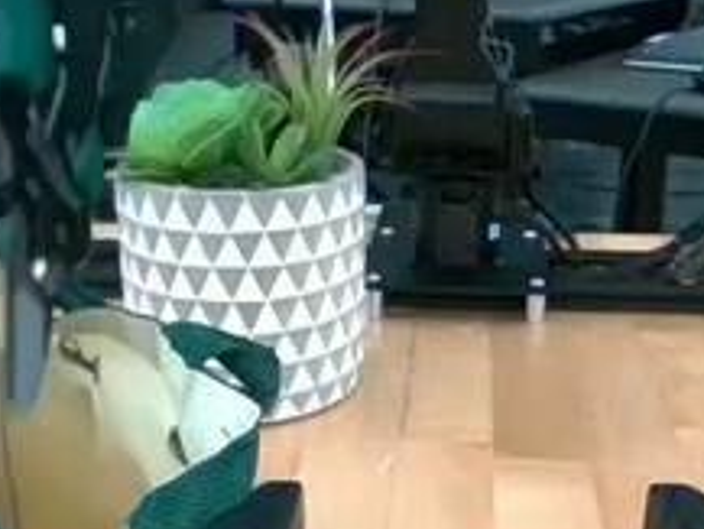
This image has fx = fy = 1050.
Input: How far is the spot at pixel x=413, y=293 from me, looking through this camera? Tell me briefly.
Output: That's 71.9 cm.
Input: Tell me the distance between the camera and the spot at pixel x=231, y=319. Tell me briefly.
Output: 53.0 cm or so.
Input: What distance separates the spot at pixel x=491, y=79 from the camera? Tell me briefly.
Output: Approximately 65.1 cm.
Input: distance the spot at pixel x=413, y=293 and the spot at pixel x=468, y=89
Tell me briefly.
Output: It's about 14.6 cm.
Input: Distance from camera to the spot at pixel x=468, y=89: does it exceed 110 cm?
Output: No
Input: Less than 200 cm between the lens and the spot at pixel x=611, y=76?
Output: Yes
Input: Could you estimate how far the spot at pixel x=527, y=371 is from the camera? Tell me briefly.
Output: 61.9 cm.
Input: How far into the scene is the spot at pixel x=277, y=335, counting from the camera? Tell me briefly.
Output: Roughly 53.8 cm from the viewpoint.
